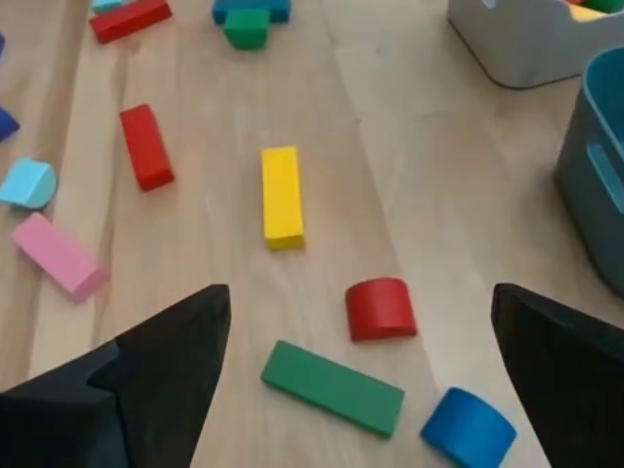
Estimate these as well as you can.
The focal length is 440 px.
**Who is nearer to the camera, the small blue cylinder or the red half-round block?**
small blue cylinder

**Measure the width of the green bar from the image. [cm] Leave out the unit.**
2.4

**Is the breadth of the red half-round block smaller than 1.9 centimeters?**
nope

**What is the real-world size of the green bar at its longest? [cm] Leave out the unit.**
7.4

